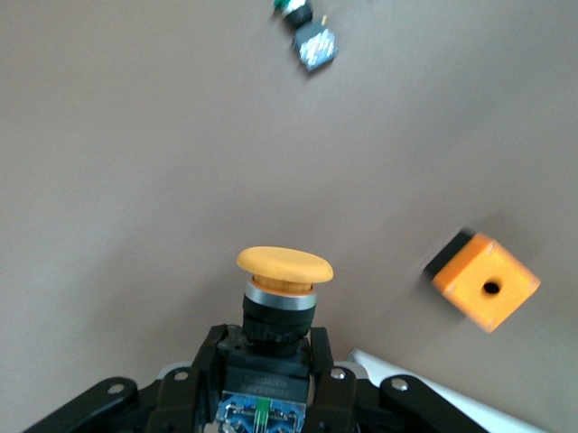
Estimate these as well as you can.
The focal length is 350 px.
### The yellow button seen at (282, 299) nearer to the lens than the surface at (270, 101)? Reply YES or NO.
YES

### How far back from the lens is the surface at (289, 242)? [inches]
17.0 in

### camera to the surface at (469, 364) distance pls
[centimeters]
46.9 cm

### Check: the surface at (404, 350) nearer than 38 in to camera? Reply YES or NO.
YES

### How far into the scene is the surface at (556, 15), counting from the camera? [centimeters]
37.4 cm

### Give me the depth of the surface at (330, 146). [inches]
16.0 in

